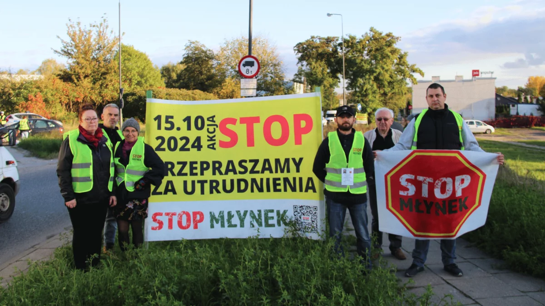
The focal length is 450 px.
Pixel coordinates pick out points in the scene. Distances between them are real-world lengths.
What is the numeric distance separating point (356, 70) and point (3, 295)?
51.1 m

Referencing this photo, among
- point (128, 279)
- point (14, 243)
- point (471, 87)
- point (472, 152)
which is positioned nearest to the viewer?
point (128, 279)

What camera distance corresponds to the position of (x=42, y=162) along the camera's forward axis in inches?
663

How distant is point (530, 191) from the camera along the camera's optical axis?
654 cm

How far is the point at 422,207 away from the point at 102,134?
11.3 ft

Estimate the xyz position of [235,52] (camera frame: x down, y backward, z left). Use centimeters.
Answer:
(-1077, -4819, 396)

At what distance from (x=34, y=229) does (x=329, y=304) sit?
6056mm

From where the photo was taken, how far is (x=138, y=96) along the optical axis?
44.2 meters

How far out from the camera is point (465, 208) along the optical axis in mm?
4707

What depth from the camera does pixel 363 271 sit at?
437cm

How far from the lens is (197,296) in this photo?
347cm

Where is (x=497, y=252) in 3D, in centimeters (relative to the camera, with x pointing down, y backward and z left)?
(113, -511, -254)

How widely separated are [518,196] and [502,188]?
114 cm

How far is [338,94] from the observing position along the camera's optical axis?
192 ft

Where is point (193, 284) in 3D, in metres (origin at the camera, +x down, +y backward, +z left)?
(1.05, -3.57, 0.62)

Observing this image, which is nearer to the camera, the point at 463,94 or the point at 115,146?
the point at 115,146

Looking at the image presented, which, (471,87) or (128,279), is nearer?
(128,279)

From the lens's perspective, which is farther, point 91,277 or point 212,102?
point 212,102

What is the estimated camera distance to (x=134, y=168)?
4.70m

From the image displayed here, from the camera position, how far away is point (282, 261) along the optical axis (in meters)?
3.60

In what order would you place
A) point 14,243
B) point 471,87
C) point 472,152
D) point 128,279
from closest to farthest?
point 128,279, point 472,152, point 14,243, point 471,87

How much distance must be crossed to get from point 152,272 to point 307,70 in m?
50.5

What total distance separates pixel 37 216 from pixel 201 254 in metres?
5.65
